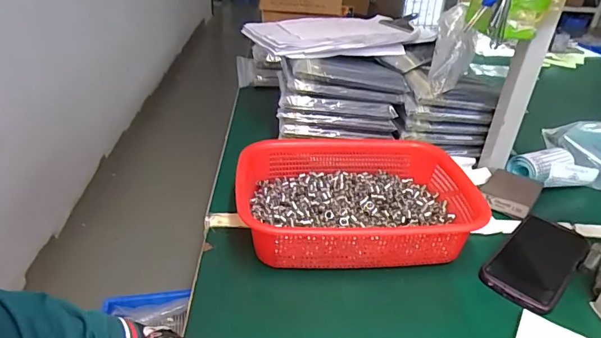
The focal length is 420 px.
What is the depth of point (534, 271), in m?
0.503
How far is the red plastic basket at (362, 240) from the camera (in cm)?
53.8
